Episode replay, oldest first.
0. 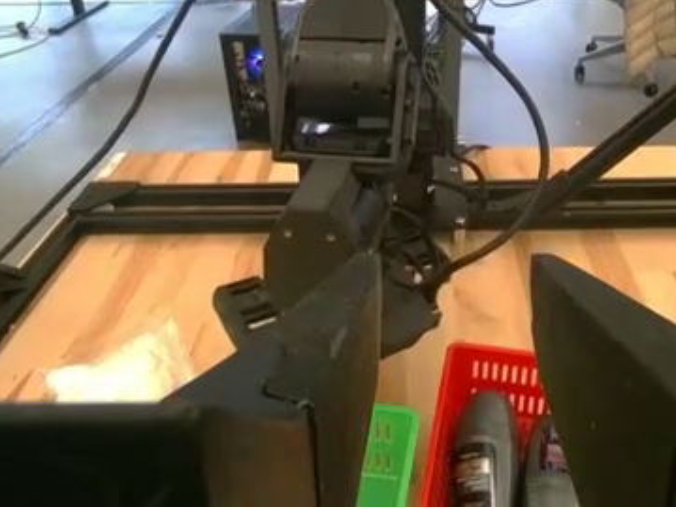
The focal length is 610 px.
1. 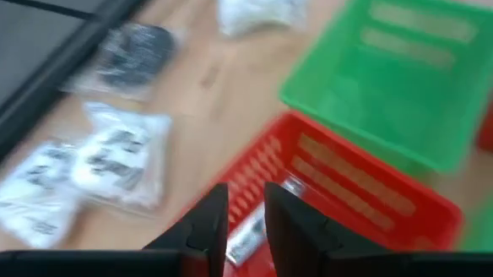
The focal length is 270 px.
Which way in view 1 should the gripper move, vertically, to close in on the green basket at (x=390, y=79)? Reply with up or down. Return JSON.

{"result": "up"}

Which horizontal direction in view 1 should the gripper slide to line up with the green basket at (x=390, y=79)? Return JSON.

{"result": "right"}

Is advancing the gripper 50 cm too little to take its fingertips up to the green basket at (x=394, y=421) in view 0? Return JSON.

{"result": false}

